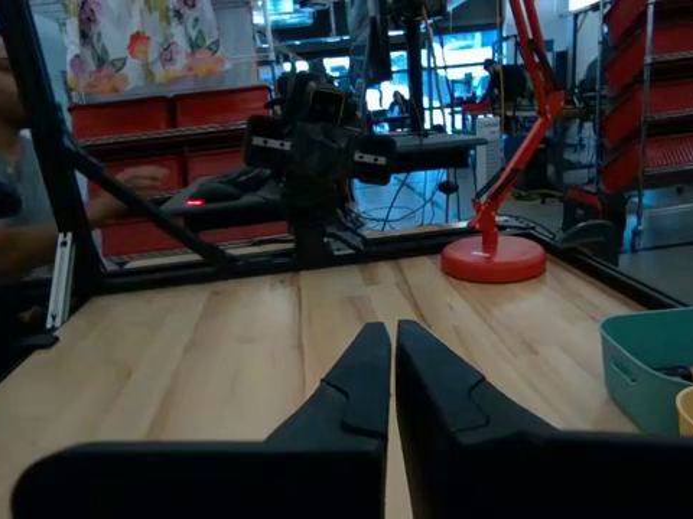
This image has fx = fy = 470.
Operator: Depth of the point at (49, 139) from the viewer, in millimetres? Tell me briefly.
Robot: The distance from the camera to the point at (49, 139) is 665 millimeters.
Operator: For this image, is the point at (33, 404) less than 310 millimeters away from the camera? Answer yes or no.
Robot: No.
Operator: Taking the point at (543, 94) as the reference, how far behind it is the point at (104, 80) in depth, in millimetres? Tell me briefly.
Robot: With the point at (543, 94) set to zero depth, the point at (104, 80) sits at 1660 millimeters.
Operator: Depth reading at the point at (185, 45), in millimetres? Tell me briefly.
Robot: Measured from the camera, the point at (185, 45) is 2417 millimeters away.
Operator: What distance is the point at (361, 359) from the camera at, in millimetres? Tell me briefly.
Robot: In camera coordinates, the point at (361, 359) has a depth of 84 millimeters.
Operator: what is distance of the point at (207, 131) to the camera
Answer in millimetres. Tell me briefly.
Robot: The point at (207, 131) lies at roughly 2477 millimeters from the camera.
